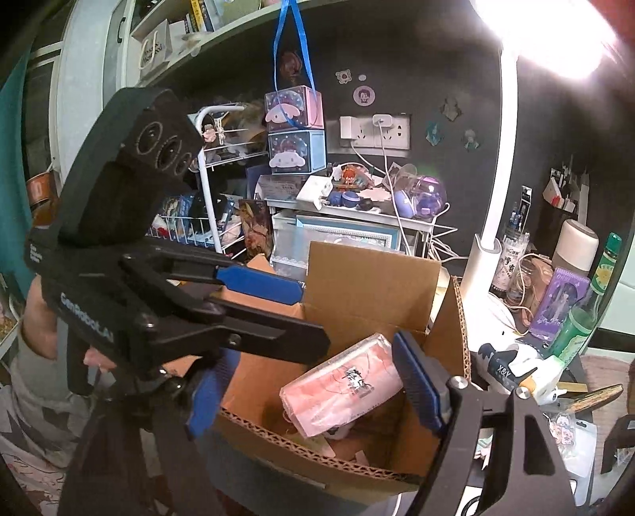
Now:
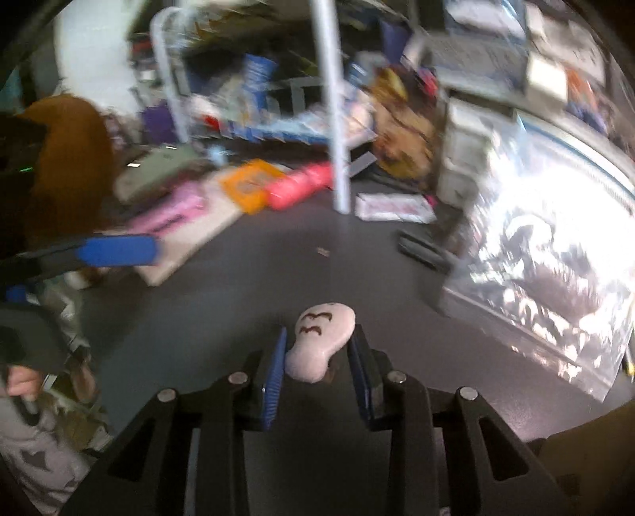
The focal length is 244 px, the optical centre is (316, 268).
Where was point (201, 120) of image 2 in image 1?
[156, 229]
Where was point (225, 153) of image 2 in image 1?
hidden
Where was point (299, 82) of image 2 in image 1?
[201, 217]
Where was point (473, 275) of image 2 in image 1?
hidden
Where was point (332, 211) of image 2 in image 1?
hidden
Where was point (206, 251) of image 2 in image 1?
hidden
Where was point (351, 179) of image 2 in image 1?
hidden
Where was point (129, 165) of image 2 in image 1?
hidden
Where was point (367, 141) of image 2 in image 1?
[239, 241]
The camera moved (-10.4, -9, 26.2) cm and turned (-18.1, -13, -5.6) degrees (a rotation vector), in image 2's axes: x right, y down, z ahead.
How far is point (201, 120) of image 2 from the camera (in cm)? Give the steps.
Same point in image 1: (156, 229)
Lens distortion: too large to triangulate
Depth by eye ~ 27.4 cm
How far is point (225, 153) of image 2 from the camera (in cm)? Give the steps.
Same point in image 1: hidden, so can't triangulate
Depth by eye ~ 36.3 cm
